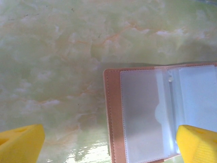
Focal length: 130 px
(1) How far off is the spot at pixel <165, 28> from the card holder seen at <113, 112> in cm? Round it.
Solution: About 12 centimetres
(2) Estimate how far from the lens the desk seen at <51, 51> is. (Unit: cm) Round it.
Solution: About 15 centimetres
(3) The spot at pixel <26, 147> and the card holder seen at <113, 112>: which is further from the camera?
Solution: The card holder seen at <113, 112>
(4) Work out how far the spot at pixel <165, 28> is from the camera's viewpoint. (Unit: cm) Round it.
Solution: About 16 centimetres
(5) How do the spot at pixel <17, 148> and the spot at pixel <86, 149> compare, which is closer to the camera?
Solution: The spot at pixel <17, 148>
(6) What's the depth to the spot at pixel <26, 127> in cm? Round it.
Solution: About 8 centimetres
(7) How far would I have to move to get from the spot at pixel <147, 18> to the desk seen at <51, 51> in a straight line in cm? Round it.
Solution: About 12 centimetres
